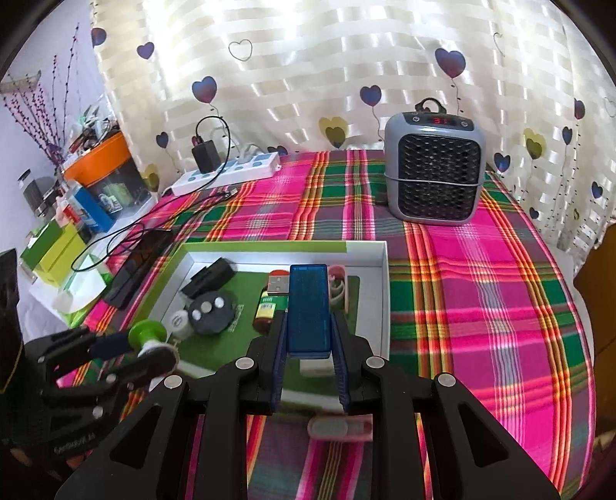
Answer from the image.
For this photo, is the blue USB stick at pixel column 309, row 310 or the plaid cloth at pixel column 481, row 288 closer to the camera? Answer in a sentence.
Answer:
The blue USB stick is closest.
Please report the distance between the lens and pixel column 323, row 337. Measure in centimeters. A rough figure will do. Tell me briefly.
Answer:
Close to 11 centimeters.
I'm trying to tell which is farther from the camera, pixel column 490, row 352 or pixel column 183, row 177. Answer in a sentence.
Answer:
The farther one is pixel column 183, row 177.
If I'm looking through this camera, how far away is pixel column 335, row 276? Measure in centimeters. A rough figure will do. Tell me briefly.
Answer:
About 21 centimeters from the camera.
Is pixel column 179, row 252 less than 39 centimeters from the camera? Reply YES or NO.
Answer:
YES.
